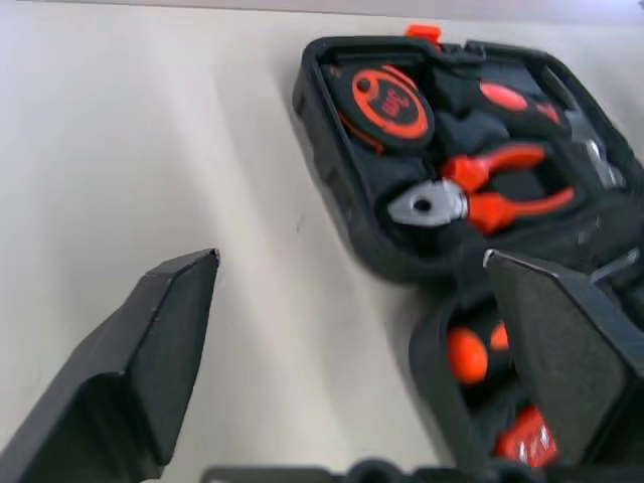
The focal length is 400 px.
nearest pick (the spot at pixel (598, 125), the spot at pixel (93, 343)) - the spot at pixel (93, 343)
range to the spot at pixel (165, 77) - 20 cm
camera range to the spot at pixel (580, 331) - 7 cm
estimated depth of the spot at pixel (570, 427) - 7 cm
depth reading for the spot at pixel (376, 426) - 17 cm
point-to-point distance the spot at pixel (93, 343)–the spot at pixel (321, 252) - 13 cm
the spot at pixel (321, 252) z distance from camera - 19 cm
